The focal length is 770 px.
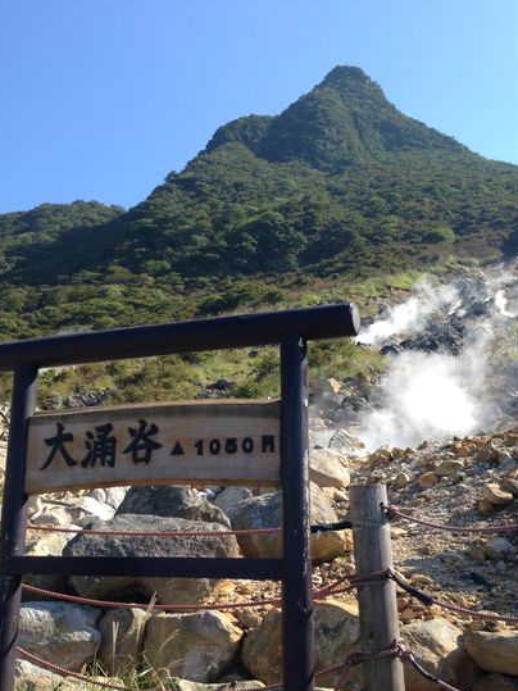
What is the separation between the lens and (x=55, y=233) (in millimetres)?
56224

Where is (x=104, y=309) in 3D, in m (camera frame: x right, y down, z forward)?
(-6.31, -1.47, 31.55)

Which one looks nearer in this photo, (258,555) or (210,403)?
(210,403)

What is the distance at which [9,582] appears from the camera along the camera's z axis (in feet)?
11.5

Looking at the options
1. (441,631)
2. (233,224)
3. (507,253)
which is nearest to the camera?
(441,631)

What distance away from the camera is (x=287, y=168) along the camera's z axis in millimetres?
63210

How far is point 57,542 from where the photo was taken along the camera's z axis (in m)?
6.20

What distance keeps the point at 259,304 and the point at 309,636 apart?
2756cm

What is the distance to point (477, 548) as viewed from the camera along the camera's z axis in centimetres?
656

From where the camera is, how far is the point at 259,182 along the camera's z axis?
190ft

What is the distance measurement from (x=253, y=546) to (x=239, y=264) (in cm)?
3505

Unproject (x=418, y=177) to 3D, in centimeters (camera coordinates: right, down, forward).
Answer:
(1152, -1212, 5607)

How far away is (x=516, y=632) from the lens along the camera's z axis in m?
4.25

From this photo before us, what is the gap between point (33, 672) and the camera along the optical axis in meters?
3.83

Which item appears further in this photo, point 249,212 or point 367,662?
point 249,212

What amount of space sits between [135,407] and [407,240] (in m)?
38.8

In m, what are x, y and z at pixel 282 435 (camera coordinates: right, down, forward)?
(0.10, 0.38, 3.28)

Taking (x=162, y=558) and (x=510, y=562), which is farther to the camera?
(x=510, y=562)

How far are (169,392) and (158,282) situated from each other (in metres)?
20.7

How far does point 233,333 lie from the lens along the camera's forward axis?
138 inches

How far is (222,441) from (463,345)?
1965 centimetres

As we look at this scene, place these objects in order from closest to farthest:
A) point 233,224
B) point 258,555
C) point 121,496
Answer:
1. point 258,555
2. point 121,496
3. point 233,224

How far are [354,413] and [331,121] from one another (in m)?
61.1
